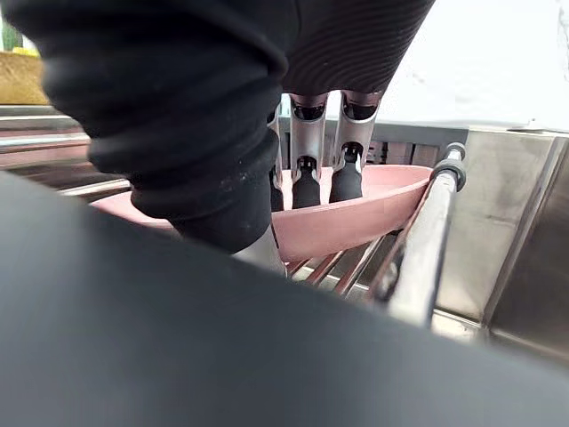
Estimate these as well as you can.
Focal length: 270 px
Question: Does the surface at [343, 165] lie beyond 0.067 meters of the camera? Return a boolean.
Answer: true

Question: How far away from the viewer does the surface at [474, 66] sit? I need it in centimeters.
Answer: around 34 centimeters

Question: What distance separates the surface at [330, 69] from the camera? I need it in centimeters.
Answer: around 7 centimeters

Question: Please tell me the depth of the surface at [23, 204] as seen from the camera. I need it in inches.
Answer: around 2 inches

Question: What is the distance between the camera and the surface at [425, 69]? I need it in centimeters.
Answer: around 37 centimeters

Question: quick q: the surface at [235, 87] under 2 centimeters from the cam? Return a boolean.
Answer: false

